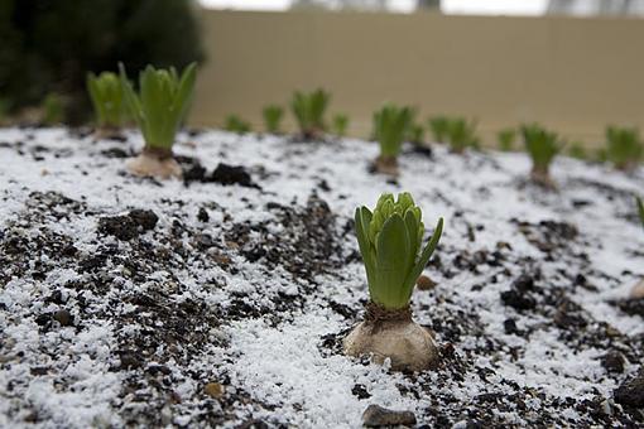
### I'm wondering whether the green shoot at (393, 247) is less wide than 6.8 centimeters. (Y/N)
Y.

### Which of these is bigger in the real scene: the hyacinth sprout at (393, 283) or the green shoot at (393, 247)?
The hyacinth sprout.

